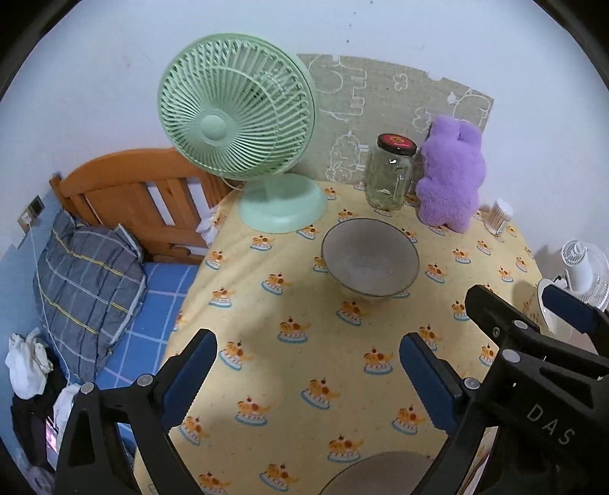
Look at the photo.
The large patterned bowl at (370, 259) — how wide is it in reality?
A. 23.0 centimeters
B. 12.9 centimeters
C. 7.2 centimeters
B
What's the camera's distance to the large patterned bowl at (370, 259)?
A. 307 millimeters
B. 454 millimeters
A
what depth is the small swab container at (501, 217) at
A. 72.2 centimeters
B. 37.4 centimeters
B
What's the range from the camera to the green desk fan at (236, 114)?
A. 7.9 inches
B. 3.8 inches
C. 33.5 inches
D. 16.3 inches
A
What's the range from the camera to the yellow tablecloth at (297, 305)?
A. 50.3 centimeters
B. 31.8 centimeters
B
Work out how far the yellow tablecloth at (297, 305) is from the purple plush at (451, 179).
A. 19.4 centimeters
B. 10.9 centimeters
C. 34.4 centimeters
C
